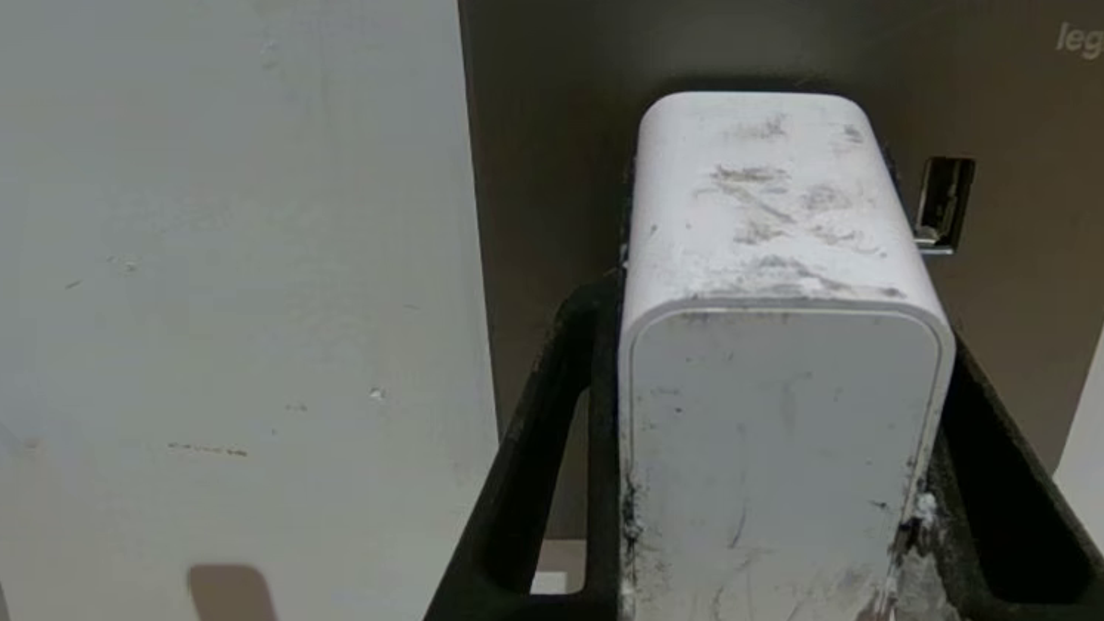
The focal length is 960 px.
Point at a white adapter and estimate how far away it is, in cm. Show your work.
Location: (784, 395)
Edge pixels: (618, 398), (945, 398)
Apparent size = 945 - 618 = 327 px
Physical size ≈ 3.1 cm
Depth = focal length · physical size / apparent size = 960 · 3.1 / 327 = 9.1 cm
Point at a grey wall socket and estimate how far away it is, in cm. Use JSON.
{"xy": [1047, 101], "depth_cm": 12.0}
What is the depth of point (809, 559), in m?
0.103
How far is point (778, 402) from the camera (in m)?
0.091
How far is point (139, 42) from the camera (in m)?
0.124
